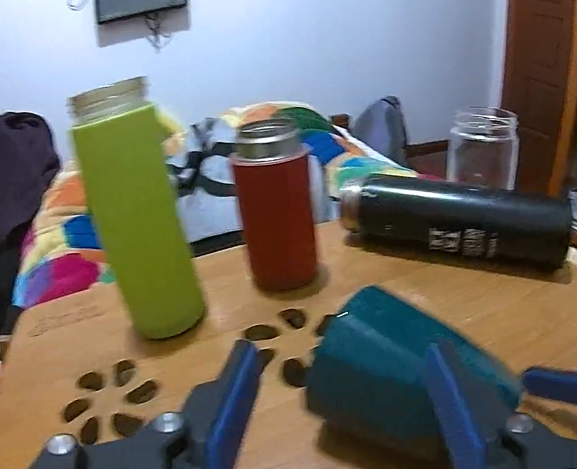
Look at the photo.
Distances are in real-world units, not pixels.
[request] Report the point-to-point distance between the point at (356, 253) and the point at (441, 96).
[reply] The real-world distance between the point at (356, 253) and the point at (441, 96) is approximately 84.0 in.
[request] Report the point-to-point distance between the point at (112, 379) and the point at (263, 72).
[reply] The real-world distance between the point at (112, 379) and the point at (263, 72) is approximately 67.3 in.
[request] Report the point-to-point distance between the point at (328, 198) and the point at (56, 382).
[reply] The real-world distance between the point at (328, 198) and the point at (56, 382) is approximately 19.1 in.
[request] I'd like the distance from the camera to the point at (441, 96).
[reply] Looking through the camera, the point at (441, 96) is about 82.8 in away.
[request] Guess how far the point at (112, 379) is from the lens.
[reply] Seen from the camera, the point at (112, 379) lies at a depth of 9.4 in.
[request] What is the distance between the camera and the point at (356, 253)?
[reply] The image puts the point at (356, 253) at a depth of 13.6 in.
[request] Does the point at (328, 198) fall at a range of less than 10 in from the camera? Return a boolean.
[reply] false
